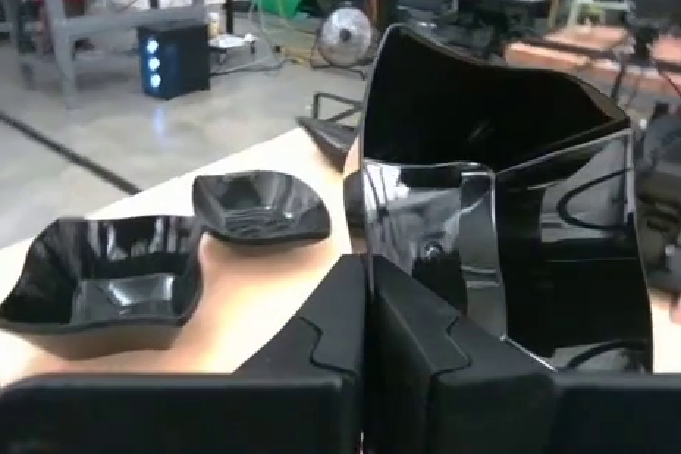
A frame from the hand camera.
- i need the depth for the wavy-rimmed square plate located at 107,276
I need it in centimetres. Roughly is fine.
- Around 26 centimetres.
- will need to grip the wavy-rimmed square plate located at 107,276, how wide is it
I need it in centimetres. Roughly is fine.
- About 8 centimetres across.
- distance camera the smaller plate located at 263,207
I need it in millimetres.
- About 328 millimetres.
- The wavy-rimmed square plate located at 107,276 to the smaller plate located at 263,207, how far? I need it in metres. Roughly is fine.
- My estimate is 0.11 metres.
